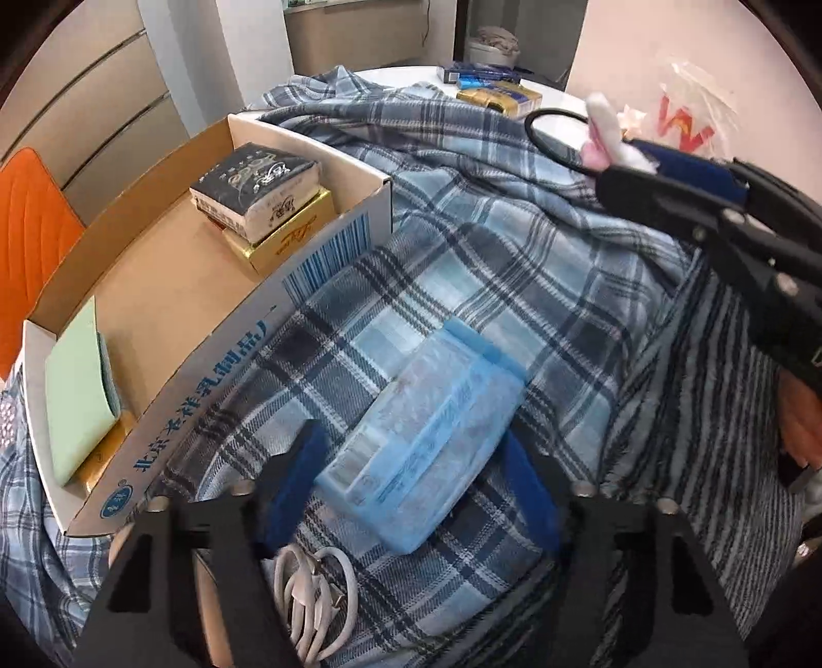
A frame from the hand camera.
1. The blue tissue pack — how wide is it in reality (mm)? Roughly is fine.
approximately 43 mm
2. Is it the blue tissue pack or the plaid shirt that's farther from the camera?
the plaid shirt
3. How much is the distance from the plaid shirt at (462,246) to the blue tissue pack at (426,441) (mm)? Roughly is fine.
approximately 101 mm
